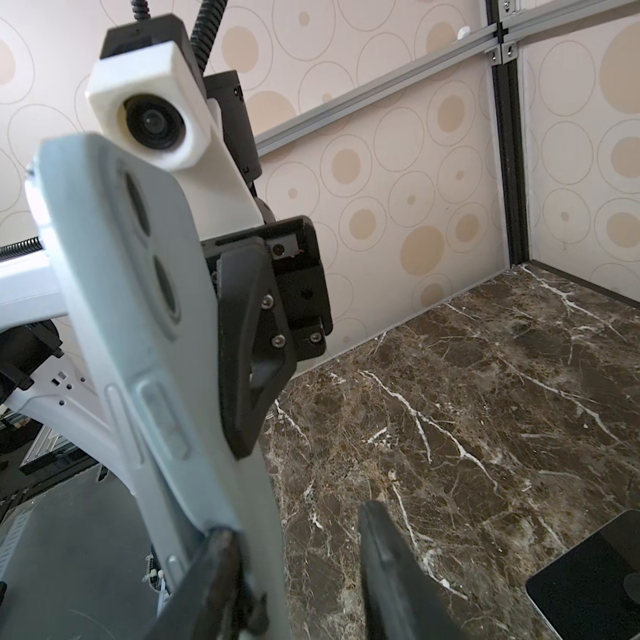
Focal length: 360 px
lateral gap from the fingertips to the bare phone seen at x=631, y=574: 31 centimetres to the right
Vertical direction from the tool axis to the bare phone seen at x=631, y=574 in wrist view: Down
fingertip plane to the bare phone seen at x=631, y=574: 13 centimetres
